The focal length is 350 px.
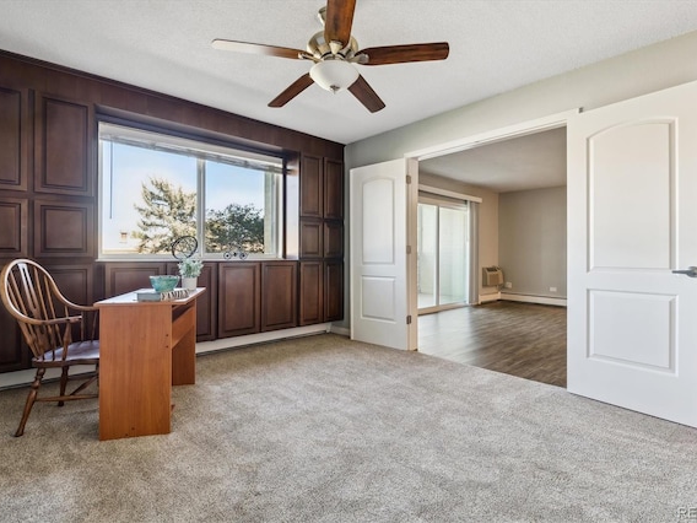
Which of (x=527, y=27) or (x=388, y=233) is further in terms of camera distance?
(x=388, y=233)

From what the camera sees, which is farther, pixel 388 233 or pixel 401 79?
pixel 388 233

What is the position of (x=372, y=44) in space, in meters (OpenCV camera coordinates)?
(0.18, -1.54, 2.52)

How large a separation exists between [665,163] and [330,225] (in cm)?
346

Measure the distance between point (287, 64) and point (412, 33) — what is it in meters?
1.01

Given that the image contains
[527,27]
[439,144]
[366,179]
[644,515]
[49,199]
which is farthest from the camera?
[366,179]

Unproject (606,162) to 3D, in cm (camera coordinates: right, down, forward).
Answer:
(185, -70, 244)

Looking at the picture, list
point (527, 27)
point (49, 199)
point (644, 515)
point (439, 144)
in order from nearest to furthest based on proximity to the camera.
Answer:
point (644, 515)
point (527, 27)
point (49, 199)
point (439, 144)

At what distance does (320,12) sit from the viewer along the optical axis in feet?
6.97

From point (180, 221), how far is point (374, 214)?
7.07 ft

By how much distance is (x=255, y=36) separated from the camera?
2461 mm

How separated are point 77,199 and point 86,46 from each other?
1175mm

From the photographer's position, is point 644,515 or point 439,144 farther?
point 439,144

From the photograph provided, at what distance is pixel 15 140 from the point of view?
2823mm

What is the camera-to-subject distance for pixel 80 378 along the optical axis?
3.08 meters

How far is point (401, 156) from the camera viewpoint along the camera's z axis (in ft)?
13.4

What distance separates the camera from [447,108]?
355 centimetres

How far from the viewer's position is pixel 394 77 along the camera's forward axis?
117 inches

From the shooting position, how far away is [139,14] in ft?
7.49

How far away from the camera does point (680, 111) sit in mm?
2107

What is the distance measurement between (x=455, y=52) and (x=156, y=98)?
2743 millimetres

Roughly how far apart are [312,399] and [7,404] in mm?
2079

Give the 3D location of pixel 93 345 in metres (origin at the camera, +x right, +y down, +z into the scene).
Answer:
(-1.66, 0.55, 2.40)
